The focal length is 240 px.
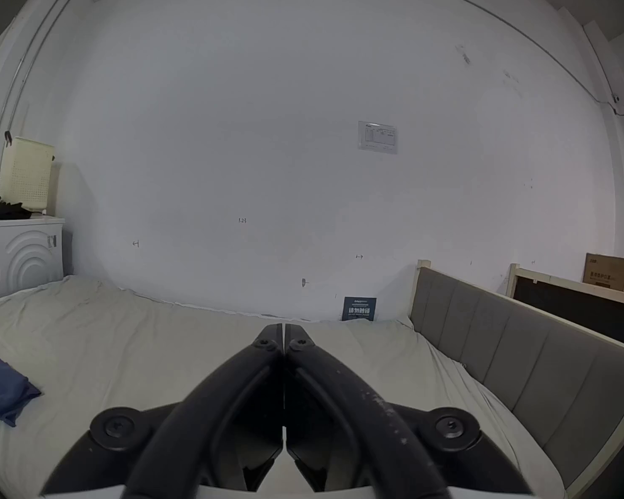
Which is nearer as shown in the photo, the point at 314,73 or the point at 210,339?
the point at 210,339

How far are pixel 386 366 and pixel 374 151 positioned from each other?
101.7 cm

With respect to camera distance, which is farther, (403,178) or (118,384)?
(403,178)

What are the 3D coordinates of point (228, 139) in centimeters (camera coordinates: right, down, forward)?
(-43.6, -57.4, 111.1)

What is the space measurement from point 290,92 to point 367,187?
26.25 inches

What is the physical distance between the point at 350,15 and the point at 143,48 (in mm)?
1449

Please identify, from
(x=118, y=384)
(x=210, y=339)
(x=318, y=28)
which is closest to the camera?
(x=118, y=384)

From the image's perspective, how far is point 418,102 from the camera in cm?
115.7

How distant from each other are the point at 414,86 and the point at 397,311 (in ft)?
4.374

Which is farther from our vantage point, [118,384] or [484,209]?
[484,209]

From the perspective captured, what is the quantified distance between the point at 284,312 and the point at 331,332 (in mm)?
305

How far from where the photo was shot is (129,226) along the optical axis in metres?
1.124

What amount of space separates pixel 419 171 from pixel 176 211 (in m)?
1.353

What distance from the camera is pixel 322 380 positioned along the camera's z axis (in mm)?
70

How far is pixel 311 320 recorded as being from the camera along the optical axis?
125.9cm

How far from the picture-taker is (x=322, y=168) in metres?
1.170

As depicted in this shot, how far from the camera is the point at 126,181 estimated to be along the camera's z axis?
1.089 metres

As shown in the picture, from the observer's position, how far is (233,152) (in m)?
1.123

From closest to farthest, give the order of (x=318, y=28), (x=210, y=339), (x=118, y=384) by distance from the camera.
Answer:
1. (x=118, y=384)
2. (x=210, y=339)
3. (x=318, y=28)

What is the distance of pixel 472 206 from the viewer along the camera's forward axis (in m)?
1.257

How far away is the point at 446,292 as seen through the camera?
897 millimetres

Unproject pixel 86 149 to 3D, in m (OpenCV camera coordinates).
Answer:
(-1.531, -0.643, 1.028)

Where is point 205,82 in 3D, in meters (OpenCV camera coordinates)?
(-0.597, -0.952, 1.047)
